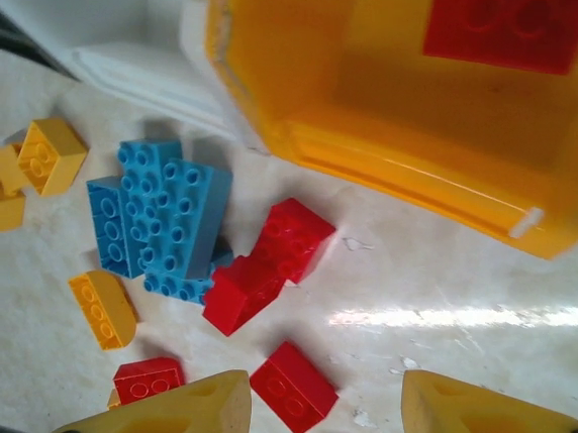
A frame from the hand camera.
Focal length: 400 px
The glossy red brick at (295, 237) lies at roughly 8 in from the camera.
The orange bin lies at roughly 6 in from the camera.
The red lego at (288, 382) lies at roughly 9 in from the camera.
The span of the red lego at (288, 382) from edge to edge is 2 in.
